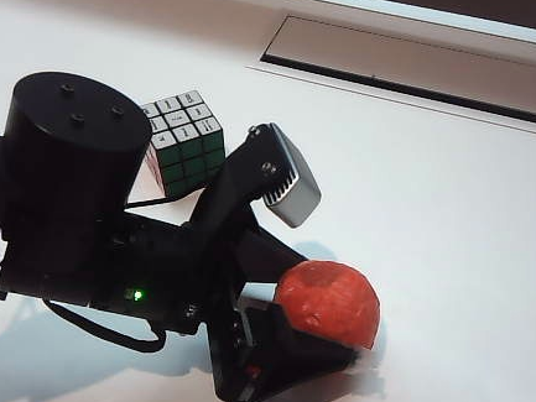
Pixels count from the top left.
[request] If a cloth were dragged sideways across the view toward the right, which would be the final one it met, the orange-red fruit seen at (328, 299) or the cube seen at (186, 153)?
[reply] The orange-red fruit.
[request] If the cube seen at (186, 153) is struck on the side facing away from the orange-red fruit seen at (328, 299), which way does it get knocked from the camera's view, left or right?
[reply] Right.
